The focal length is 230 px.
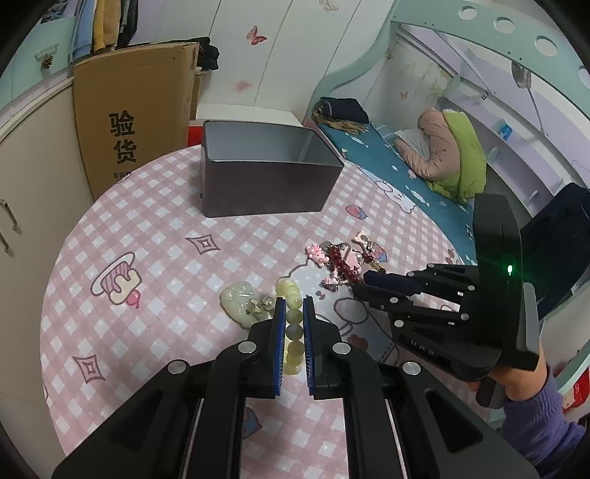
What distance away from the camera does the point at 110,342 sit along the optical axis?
0.12m

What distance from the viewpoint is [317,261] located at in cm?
23.1

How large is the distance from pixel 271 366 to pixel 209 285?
124 mm

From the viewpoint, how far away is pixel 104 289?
14.1 centimetres

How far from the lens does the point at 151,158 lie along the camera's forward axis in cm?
71.2

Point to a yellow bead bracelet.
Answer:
(290, 291)

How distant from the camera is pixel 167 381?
0.06 meters

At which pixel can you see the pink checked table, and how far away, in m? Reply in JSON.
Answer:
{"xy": [155, 228], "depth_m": 0.194}

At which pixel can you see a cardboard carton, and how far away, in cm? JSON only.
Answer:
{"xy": [136, 110], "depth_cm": 53.5}

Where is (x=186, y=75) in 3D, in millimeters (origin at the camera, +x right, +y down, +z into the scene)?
(-375, -589, 549)

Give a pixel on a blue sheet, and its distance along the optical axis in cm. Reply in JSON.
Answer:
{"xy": [387, 165], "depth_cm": 122.4}

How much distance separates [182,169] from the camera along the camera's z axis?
0.846 feet

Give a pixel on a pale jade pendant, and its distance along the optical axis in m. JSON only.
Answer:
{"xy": [238, 300], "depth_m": 0.178}

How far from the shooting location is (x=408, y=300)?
17.3 centimetres

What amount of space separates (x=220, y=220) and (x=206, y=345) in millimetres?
128

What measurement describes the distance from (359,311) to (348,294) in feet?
0.07

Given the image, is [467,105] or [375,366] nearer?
[375,366]

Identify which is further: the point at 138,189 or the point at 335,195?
the point at 335,195

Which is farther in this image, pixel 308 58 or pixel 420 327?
pixel 308 58

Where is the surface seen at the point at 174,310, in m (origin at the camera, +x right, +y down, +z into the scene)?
(-0.095, 0.050, 0.157)

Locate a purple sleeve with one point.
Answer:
(542,435)

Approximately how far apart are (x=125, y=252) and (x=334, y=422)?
0.23 metres

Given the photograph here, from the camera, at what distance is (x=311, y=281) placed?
0.21 meters
